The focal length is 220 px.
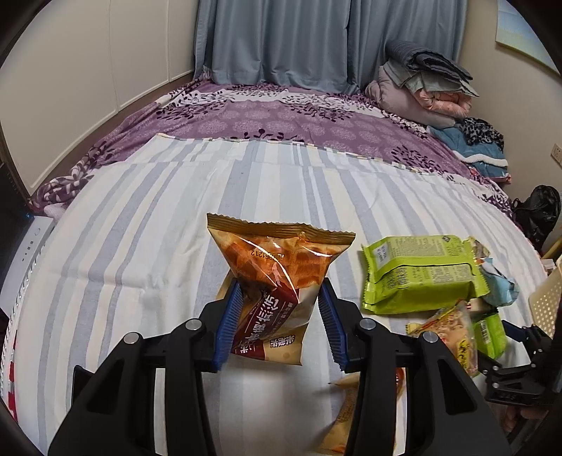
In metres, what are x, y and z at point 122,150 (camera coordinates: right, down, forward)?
(-0.449, -0.227, 0.469)

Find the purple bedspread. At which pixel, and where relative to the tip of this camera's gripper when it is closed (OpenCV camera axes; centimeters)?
(246, 115), offset (-11.8, -44.9, 57.1)

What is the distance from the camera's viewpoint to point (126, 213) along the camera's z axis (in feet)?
0.843

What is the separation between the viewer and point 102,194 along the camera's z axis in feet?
0.919

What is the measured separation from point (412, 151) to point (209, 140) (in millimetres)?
755

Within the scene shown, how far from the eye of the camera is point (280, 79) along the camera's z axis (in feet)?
3.606

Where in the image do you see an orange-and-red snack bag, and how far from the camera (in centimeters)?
(277, 266), 10.5 centimeters

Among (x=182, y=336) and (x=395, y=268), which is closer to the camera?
(x=182, y=336)

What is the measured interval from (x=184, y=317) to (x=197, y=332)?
12.2 centimetres

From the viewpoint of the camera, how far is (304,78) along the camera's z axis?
110.0 centimetres

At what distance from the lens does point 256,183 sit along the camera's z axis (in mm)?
326

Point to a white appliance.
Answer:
(24, 252)

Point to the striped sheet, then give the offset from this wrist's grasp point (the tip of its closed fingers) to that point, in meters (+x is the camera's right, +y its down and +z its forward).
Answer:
(140,228), offset (-0.179, -0.037, 0.110)

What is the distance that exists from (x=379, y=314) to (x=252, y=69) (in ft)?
4.416

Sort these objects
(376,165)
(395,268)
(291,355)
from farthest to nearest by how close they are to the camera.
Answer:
(376,165)
(395,268)
(291,355)

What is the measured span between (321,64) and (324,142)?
86.0 cm

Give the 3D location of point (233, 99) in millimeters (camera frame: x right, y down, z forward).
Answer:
(-206, -588, 834)

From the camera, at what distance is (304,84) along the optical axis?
1.114m

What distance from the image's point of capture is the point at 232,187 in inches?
12.34

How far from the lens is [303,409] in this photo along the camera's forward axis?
0.127 meters

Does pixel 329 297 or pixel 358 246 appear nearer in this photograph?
pixel 329 297
